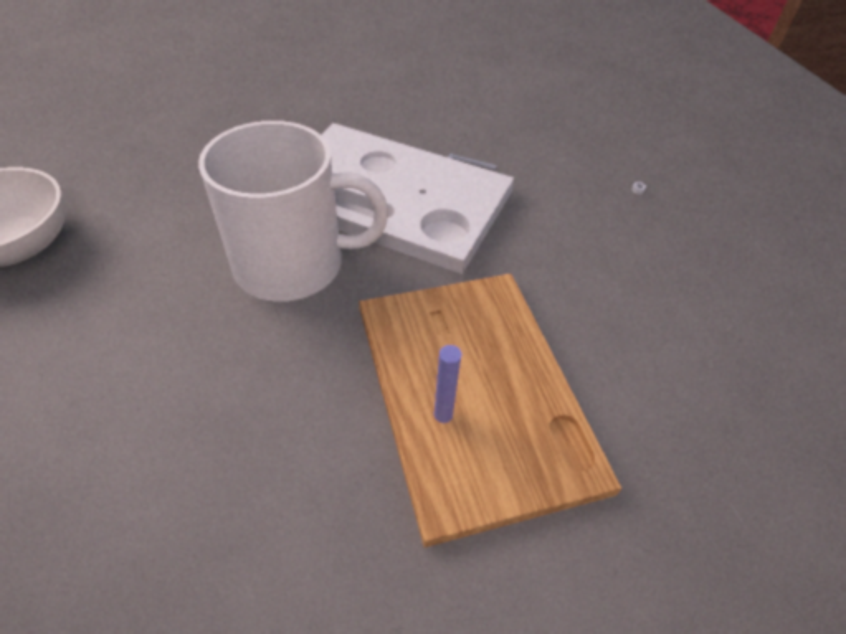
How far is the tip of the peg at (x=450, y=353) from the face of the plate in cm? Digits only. 6.2
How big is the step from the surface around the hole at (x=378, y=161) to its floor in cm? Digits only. 0.6
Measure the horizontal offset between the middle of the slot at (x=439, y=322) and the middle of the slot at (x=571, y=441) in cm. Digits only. 11.7
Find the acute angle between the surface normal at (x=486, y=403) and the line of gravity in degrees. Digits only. 0
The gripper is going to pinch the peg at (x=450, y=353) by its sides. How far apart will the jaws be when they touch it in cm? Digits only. 1.2
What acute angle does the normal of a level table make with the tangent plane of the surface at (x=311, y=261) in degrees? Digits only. 0
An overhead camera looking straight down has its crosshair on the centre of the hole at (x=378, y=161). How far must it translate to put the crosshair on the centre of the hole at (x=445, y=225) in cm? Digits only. 9.8
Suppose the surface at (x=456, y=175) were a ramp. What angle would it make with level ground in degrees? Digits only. 0
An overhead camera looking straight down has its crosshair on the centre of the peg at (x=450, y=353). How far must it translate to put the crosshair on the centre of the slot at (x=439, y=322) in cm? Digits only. 7.2
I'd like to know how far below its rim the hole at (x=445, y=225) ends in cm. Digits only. 1.3
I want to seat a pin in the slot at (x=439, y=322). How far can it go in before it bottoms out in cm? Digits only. 0.3
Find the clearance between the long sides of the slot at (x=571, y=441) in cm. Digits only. 1.9
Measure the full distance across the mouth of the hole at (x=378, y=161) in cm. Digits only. 3.2
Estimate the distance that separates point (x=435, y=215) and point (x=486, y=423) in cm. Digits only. 19.2
